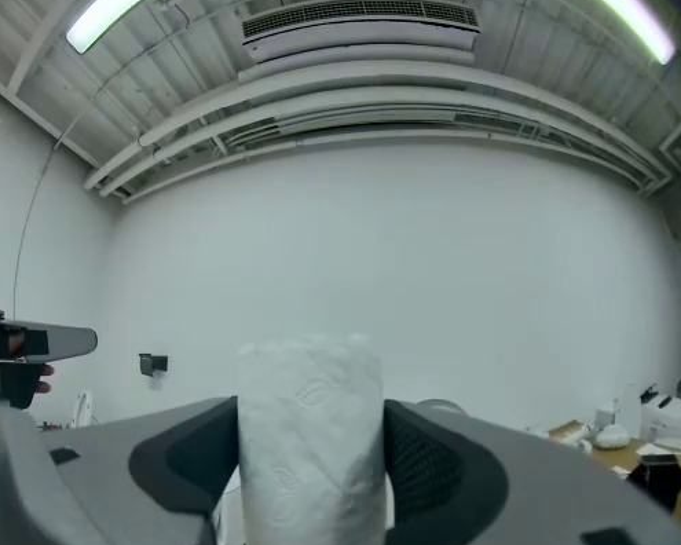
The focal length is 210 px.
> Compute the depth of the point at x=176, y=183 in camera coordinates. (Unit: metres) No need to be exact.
Around 1.45 metres.
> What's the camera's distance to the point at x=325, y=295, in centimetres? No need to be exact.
Around 100 centimetres.
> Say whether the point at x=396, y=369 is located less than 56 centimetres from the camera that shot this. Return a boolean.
False
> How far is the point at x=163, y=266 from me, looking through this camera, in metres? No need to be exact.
Around 1.16 metres.
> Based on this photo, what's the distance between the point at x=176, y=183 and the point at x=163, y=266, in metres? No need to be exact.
Around 0.82 metres.
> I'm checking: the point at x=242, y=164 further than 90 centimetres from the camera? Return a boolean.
True
